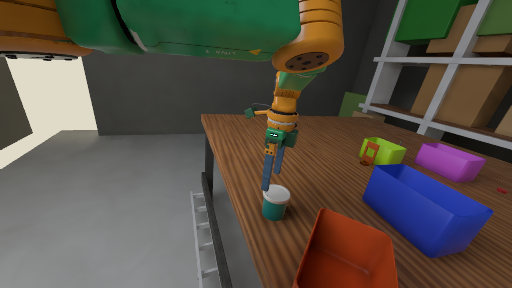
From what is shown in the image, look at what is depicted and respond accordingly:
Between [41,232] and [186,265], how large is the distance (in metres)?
0.998

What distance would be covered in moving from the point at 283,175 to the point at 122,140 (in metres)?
2.716

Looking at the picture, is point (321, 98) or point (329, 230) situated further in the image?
point (321, 98)

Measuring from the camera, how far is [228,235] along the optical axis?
1365mm

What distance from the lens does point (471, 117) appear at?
160.5 centimetres

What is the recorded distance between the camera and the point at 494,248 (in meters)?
0.492

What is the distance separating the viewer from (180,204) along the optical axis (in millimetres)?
1596

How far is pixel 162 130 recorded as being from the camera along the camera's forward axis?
9.569 ft

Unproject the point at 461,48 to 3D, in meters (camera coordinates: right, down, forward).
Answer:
(1.778, -0.826, 1.616)

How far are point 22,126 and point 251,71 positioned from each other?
307.8cm

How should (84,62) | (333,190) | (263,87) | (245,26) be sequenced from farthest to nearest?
(263,87), (84,62), (333,190), (245,26)

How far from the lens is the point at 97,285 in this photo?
988mm

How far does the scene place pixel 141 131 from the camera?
281.6cm

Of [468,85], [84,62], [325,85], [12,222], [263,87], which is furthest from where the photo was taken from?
[325,85]

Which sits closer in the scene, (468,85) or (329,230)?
(329,230)

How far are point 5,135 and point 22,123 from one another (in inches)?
11.79

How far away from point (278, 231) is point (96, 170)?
220.7 cm

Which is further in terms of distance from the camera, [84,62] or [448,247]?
[84,62]

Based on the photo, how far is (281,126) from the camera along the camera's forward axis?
1.303ft

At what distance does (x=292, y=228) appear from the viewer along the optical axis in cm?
47.7

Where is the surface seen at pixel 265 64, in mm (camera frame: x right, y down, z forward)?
(156, -1309, 3077)

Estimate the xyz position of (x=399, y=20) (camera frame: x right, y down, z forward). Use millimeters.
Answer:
(1592, -1370, 2072)

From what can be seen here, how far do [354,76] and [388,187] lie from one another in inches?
156.45
